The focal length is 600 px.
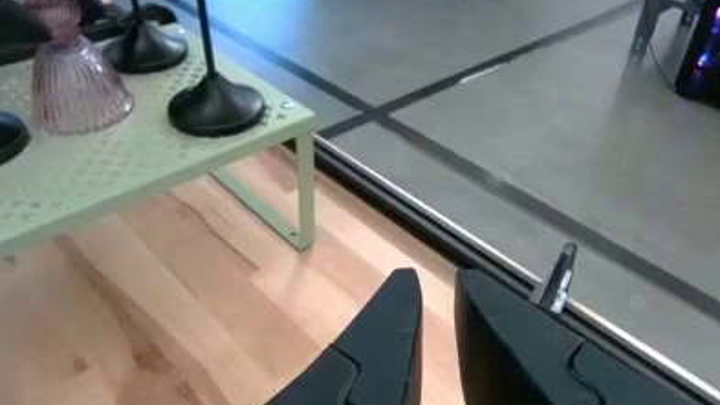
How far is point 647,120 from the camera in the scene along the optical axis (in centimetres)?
236.6

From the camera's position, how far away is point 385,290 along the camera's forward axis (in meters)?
0.094

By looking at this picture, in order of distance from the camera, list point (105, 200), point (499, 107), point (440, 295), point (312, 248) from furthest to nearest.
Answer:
1. point (499, 107)
2. point (312, 248)
3. point (440, 295)
4. point (105, 200)

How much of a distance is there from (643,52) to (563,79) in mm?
565

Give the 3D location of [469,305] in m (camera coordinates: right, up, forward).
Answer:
(0.017, -0.016, 0.092)

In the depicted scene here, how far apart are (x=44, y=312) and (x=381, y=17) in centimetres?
286.0

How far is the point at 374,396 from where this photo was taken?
0.204 ft

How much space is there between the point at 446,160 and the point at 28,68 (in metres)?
1.731

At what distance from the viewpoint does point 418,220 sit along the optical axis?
543 mm

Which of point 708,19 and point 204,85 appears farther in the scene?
point 708,19

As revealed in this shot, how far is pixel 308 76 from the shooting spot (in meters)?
2.586

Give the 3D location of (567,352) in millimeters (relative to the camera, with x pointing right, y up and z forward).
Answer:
(25, -18, 71)

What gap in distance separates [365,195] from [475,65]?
2.279m

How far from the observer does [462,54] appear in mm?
2794

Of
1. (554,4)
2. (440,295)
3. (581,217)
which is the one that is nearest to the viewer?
(440,295)

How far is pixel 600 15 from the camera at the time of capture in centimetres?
323.4

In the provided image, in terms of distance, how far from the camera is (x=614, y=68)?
271.1 cm

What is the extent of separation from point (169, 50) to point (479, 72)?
7.611 feet

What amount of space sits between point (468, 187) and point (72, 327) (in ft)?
5.402

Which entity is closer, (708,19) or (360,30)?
(708,19)

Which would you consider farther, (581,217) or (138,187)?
(581,217)

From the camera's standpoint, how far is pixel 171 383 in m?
0.419

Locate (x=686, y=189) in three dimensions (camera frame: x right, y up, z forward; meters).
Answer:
(1.139, 0.045, 2.006)
